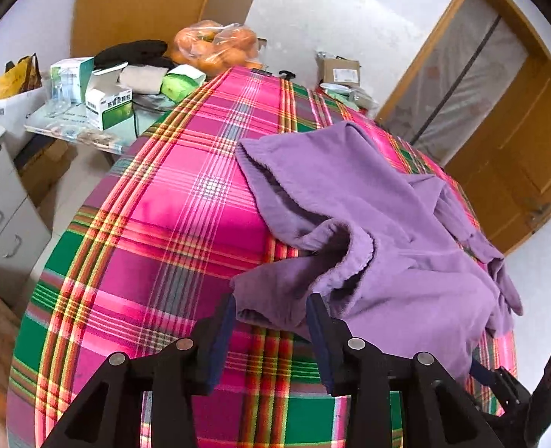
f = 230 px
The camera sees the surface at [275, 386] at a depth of 0.126 m.
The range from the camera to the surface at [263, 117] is 0.319 m.
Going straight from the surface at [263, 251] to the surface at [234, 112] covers 0.221 m.
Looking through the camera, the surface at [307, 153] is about 0.259 m away.
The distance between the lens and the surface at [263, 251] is 0.185 m.
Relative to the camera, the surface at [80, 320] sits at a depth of 0.103 m.
